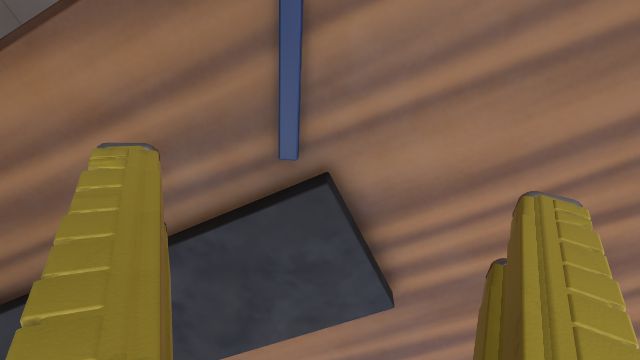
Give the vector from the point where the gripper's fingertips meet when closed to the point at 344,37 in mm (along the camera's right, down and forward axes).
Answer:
(12, -115, 134)

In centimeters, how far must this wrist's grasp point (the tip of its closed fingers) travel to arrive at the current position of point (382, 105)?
17.7

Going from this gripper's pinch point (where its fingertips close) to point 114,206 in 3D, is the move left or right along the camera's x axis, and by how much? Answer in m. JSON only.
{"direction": "left", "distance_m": 0.056}

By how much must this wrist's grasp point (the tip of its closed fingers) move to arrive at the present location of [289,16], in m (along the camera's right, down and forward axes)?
(-0.026, -0.124, 0.120)

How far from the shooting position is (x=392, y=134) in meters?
0.314

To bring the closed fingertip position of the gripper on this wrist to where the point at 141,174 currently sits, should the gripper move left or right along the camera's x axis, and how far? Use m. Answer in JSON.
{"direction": "left", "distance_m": 0.057}

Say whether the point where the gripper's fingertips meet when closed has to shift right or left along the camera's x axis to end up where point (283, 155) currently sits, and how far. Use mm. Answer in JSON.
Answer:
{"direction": "left", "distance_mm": 34}

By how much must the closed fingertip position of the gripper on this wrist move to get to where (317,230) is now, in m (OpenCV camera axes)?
(-0.007, 0.029, 0.189)

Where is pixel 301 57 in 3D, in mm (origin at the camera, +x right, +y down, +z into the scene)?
(-13, -88, 284)

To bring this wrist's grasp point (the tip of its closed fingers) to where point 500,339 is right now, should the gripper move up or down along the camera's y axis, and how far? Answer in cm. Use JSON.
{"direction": "down", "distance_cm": 3.3}

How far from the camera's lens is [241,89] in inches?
11.91

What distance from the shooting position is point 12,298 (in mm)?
427

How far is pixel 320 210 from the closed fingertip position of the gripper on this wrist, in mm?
180

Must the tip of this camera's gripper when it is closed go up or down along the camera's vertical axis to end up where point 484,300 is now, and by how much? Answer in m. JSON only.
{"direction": "down", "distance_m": 0.028}

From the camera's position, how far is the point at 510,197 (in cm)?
33.5

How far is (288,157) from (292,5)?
11.2cm

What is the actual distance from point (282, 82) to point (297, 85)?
1.1cm

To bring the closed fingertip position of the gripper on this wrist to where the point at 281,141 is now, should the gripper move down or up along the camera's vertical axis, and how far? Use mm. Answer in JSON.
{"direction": "up", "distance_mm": 44}

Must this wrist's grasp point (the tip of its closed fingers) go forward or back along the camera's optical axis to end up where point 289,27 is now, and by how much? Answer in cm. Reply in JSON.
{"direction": "forward", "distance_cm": 12.4}
